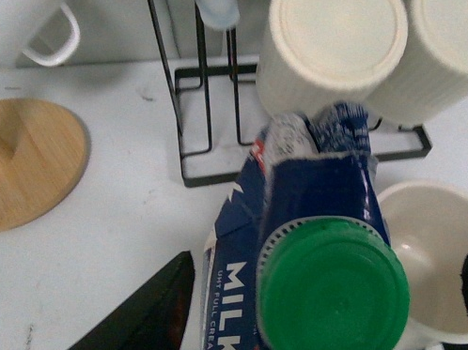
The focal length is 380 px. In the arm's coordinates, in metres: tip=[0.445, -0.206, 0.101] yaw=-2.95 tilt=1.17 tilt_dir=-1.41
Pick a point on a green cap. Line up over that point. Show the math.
Green cap: pixel (335, 296)
Going straight down, the gripper lands at: (319, 255)
Gap right in the picture ~ -0.002 m
Gap up in the picture ~ -0.021 m
Picture right, in the arm's axes = (cos(yaw), sin(yaw)) = (cos(-2.95), sin(-2.95)) = (-0.982, -0.190)
Picture up, in the arm's axes = (-sin(yaw), cos(yaw)) = (0.190, -0.982)
Move = gap right * picture right + gap up * picture up = -0.002 * (-0.982, -0.190) + (-0.021) * (0.190, -0.982) = (-0.002, 0.021) m
New position = tip + move = (0.445, -0.206) + (-0.002, 0.021) = (0.443, -0.185) m
Distance to move = sqrt((-0.002)**2 + 0.021**2) = 0.021 m
Lined up before the move (within 0.02 m)? 0.021 >= 0.02, so no
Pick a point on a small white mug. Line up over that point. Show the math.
Small white mug: pixel (19, 2)
Going straight down, the gripper lands at: (319, 255)
Gap right in the picture ~ -0.156 m
Gap up in the picture ~ 0.156 m
Picture right, in the arm's axes = (cos(yaw), sin(yaw)) = (cos(-2.95), sin(-2.95)) = (-0.982, -0.190)
Picture up, in the arm's axes = (-sin(yaw), cos(yaw)) = (0.190, -0.982)
Move = gap right * picture right + gap up * picture up = -0.156 * (-0.982, -0.190) + 0.156 * (0.190, -0.982) = (0.183, -0.124) m
New position = tip + move = (0.445, -0.206) + (0.183, -0.124) = (0.628, -0.330) m
Distance to move = sqrt(0.183**2 + (-0.124)**2) = 0.221 m
Lined up before the move (within 0.02 m)? 0.221 >= 0.02, so no
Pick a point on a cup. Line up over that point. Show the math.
Cup: pixel (445, 241)
Going straight down, the gripper lands at: (319, 255)
Gap right in the picture ~ 0.117 m
Gap up in the picture ~ 0.078 m
Picture right, in the arm's axes = (cos(yaw), sin(yaw)) = (cos(-2.95), sin(-2.95)) = (-0.982, -0.190)
Picture up, in the arm's axes = (-sin(yaw), cos(yaw)) = (0.190, -0.982)
Move = gap right * picture right + gap up * picture up = 0.117 * (-0.982, -0.190) + 0.078 * (0.190, -0.982) = (-0.100, -0.099) m
New position = tip + move = (0.445, -0.206) + (-0.100, -0.099) = (0.345, -0.305) m
Distance to move = sqrt((-0.100)**2 + (-0.099)**2) = 0.141 m
Lined up before the move (within 0.02 m)? 0.141 >= 0.02, so no
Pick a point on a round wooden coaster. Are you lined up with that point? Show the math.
Round wooden coaster: pixel (29, 160)
Going straight down, the gripper lands at: (319, 255)
Gap right in the picture ~ -0.195 m
Gap up in the picture ~ 0.139 m
Picture right, in the arm's axes = (cos(yaw), sin(yaw)) = (cos(-2.95), sin(-2.95)) = (-0.982, -0.190)
Picture up, in the arm's axes = (-sin(yaw), cos(yaw)) = (0.190, -0.982)
Move = gap right * picture right + gap up * picture up = -0.195 * (-0.982, -0.190) + 0.139 * (0.190, -0.982) = (0.218, -0.099) m
New position = tip + move = (0.445, -0.206) + (0.218, -0.099) = (0.663, -0.305) m
Distance to move = sqrt(0.218**2 + (-0.099)**2) = 0.239 m
Lined up (within 0.02 m)? 0.239 >= 0.02, so no
